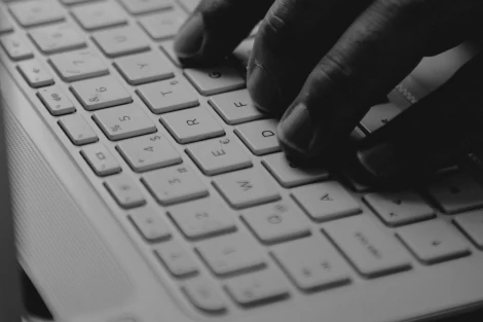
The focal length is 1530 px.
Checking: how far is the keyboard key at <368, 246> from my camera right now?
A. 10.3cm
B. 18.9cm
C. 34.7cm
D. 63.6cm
C.
